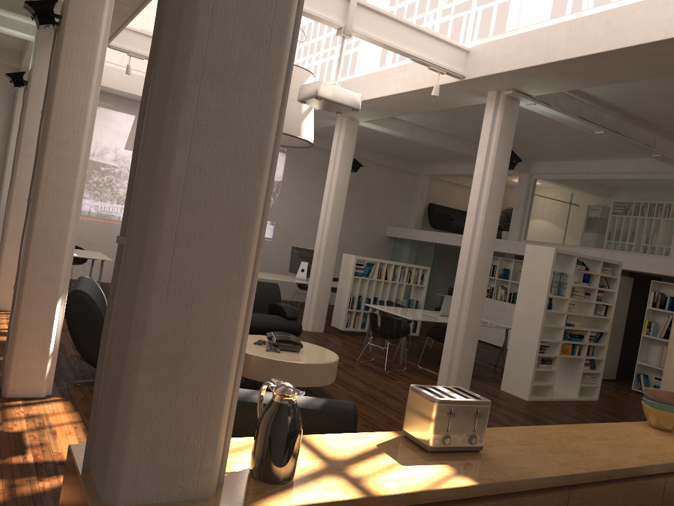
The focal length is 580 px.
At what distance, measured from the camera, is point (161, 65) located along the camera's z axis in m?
2.13

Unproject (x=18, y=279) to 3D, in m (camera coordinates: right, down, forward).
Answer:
(-3.39, 0.28, 6.22)

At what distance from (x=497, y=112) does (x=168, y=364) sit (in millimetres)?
8437

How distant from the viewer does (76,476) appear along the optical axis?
87.9 inches

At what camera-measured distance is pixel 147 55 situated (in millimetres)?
11084

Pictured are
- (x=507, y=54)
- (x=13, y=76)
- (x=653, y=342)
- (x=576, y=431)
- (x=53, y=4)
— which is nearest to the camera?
(x=576, y=431)

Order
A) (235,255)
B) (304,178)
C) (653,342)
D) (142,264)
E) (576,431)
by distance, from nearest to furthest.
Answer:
(142,264)
(235,255)
(576,431)
(653,342)
(304,178)

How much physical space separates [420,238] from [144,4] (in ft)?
41.1

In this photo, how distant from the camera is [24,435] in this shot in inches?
206

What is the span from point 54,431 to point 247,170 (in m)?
4.48

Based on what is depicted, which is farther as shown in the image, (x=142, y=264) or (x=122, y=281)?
(x=122, y=281)

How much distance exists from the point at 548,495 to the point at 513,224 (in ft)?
48.0

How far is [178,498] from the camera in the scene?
2.12 metres

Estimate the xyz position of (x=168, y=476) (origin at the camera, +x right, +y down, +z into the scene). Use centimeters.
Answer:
(-60, 80, 209)

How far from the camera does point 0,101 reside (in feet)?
46.5

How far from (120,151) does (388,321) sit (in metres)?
9.42

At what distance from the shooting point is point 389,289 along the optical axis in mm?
14443

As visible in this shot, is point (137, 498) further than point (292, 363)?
No

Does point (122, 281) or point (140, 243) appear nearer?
point (140, 243)

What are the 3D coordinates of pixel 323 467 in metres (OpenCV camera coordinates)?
(-0.06, 0.98, 2.66)

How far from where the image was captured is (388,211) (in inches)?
811

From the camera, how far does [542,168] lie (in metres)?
16.4

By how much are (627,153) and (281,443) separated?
44.8ft
